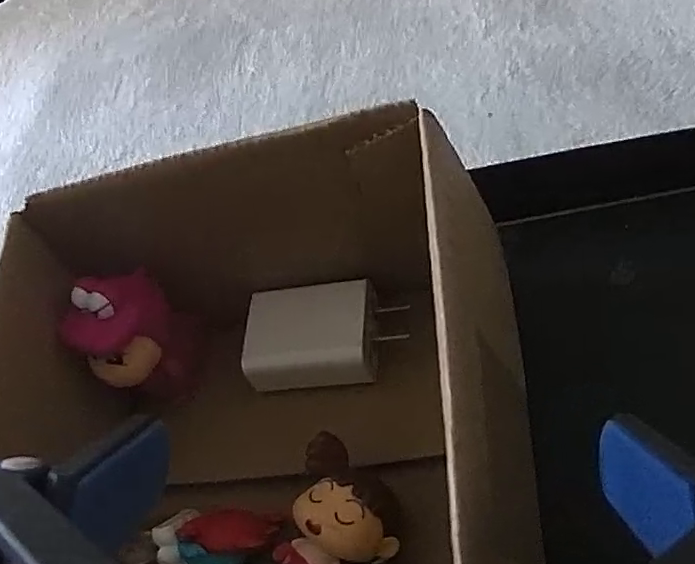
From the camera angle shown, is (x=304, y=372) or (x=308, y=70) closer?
(x=304, y=372)

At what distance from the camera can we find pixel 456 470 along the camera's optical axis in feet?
0.501

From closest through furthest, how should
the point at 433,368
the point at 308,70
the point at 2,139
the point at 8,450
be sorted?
1. the point at 8,450
2. the point at 433,368
3. the point at 308,70
4. the point at 2,139

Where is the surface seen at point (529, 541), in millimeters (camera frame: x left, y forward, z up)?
(-50, 193, -72)

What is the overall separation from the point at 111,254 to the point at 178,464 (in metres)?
0.084

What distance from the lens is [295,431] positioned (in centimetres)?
26.9

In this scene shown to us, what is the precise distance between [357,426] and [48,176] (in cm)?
29.1

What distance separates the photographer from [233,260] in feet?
0.881

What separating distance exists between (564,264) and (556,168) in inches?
1.46

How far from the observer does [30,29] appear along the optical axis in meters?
0.572

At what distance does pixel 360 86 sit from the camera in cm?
38.8

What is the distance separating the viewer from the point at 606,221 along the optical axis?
0.279 m

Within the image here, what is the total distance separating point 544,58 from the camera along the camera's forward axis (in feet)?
1.154

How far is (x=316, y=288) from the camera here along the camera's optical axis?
0.275 meters

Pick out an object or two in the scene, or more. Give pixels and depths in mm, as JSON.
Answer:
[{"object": "cardboard box", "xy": [457, 341], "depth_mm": 174}, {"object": "red-and-blue toy", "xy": [206, 545], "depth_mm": 233}, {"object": "white charger", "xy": [313, 349], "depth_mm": 262}, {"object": "doll", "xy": [342, 528], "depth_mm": 220}, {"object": "pink figurine", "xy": [130, 328], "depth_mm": 250}]

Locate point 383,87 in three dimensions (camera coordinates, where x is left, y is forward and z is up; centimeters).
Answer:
(-1.8, 38.2, 10.2)

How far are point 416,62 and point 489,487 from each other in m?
0.271

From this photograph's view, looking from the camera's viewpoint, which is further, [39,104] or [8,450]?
[39,104]
